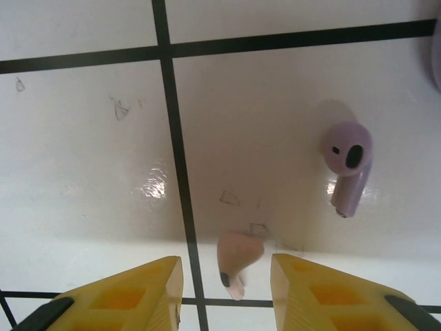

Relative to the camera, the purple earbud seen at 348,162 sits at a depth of 73 mm.
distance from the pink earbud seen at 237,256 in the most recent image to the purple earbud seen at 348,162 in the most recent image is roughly 48 mm
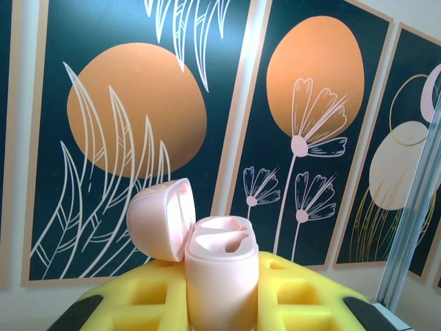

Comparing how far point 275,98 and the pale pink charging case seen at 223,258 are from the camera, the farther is point 275,98.
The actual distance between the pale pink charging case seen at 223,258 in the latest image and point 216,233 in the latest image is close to 17 mm.
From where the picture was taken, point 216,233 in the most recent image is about 84 mm away.
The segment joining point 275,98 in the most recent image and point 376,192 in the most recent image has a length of 410 mm.
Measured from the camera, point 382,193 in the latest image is 740 mm away.
